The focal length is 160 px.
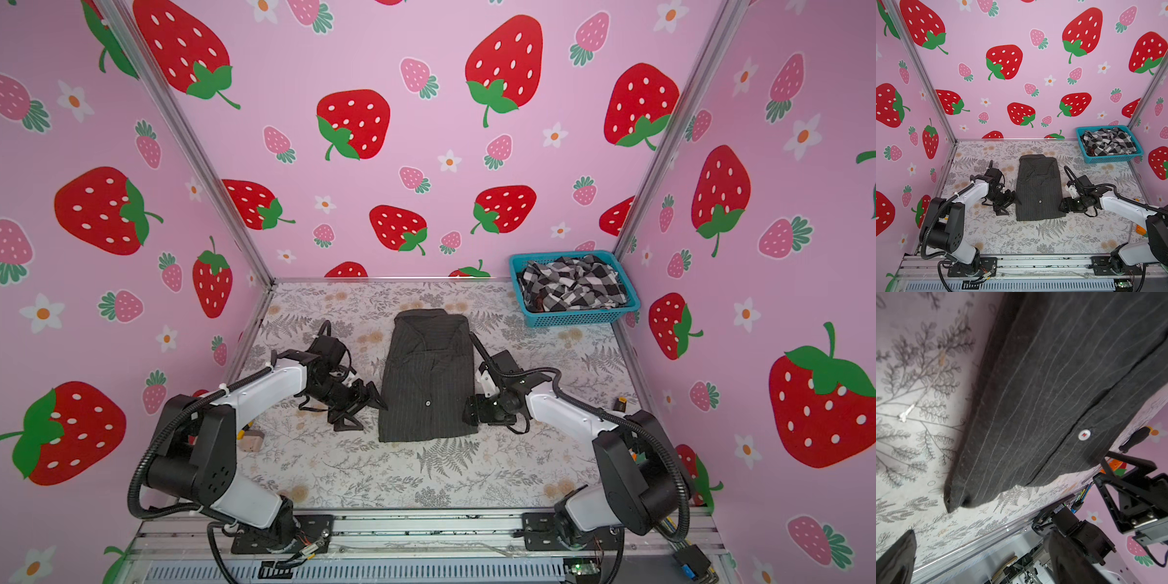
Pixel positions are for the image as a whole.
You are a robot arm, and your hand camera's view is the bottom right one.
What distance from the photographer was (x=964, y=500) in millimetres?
132

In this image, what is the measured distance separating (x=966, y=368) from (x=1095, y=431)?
140mm

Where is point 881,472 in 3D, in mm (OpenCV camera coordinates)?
(-87, 20, 84)

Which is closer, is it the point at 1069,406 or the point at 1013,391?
the point at 1013,391

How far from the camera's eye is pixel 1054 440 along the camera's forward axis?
164 mm

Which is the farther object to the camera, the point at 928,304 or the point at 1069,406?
the point at 1069,406

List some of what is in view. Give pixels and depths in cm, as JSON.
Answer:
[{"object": "dark pinstriped shirt", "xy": [1072, 388], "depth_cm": 11.8}, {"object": "metal rail", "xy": [984, 546], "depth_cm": 31.7}, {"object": "pale button", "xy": [1084, 435], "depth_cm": 17.7}]

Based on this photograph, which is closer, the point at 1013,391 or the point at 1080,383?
the point at 1013,391

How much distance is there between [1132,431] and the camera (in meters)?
0.541

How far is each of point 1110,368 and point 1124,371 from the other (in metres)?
0.019

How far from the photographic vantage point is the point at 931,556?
0.199 metres

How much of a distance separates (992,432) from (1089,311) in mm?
72

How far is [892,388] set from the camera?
2.62 inches

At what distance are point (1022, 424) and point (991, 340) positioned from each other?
0.159 ft

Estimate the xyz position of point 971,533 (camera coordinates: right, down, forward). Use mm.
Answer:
(-79, 139, 238)

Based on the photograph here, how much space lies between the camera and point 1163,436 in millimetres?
643

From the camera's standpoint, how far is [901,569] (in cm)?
5.8

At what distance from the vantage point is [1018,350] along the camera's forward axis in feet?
0.264
